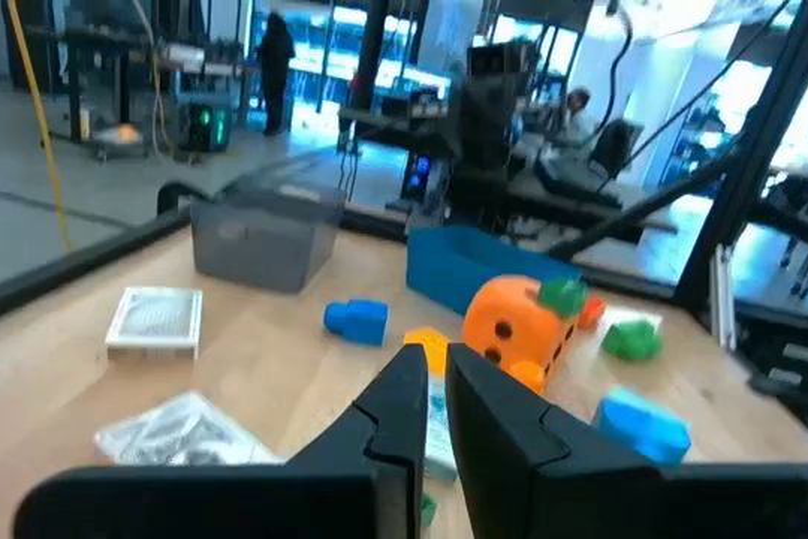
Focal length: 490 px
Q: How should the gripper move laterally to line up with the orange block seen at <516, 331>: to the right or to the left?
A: right
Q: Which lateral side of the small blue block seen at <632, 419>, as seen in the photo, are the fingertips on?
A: left
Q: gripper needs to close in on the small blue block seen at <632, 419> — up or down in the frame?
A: down
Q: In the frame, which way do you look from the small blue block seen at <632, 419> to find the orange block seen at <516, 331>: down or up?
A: up
